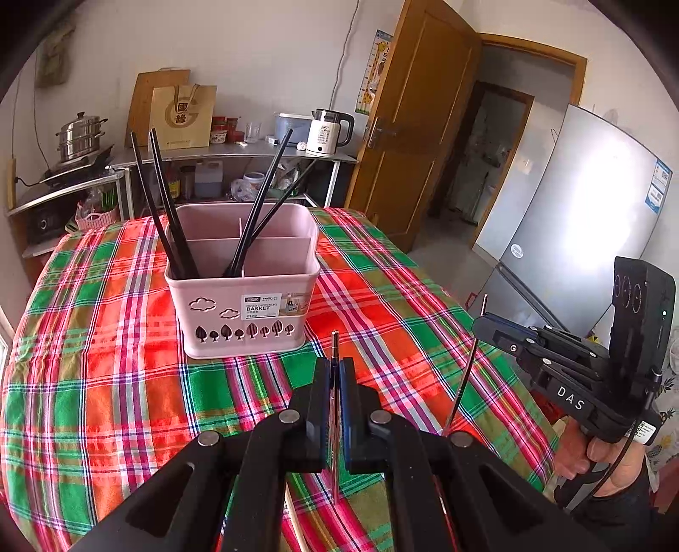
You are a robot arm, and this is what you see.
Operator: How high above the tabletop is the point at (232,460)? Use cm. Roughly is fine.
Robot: Its height is 17 centimeters.
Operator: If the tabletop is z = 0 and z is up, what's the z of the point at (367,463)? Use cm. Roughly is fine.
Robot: Its height is 17 centimeters.
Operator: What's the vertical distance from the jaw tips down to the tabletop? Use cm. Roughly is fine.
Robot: The drop is 14 centimeters.
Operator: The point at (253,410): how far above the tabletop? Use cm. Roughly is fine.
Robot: Its height is 0 centimeters.
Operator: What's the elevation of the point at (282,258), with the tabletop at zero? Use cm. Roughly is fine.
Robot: It's 9 centimeters up.
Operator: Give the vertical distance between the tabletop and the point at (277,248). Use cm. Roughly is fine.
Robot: Its height is 11 centimeters.
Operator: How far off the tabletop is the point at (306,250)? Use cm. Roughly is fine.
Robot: Its height is 10 centimeters.
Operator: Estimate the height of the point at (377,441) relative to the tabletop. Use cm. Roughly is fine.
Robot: Its height is 17 centimeters.
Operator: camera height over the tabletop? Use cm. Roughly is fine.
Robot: It's 25 centimeters up.
